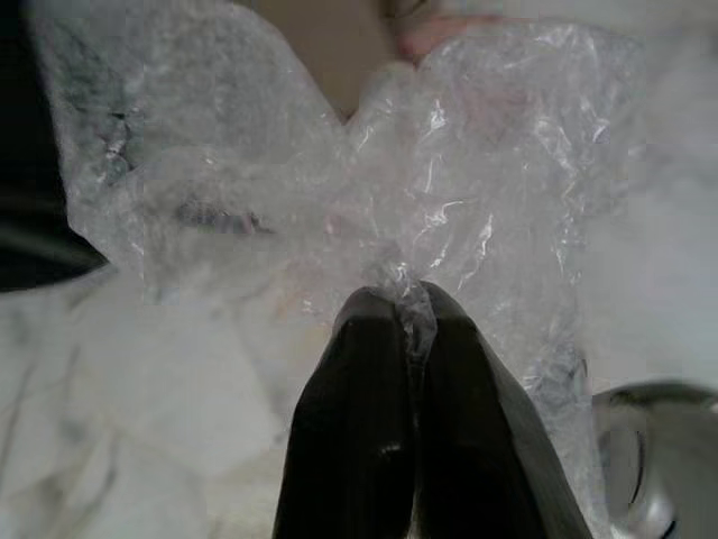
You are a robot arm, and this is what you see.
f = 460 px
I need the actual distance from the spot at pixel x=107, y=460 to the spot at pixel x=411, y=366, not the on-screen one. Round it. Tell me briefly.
I'd say 0.99 metres.

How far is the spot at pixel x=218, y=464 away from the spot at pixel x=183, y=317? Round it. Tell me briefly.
roughly 0.27 metres

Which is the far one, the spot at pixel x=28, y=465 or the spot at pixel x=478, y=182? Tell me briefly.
The spot at pixel x=28, y=465.

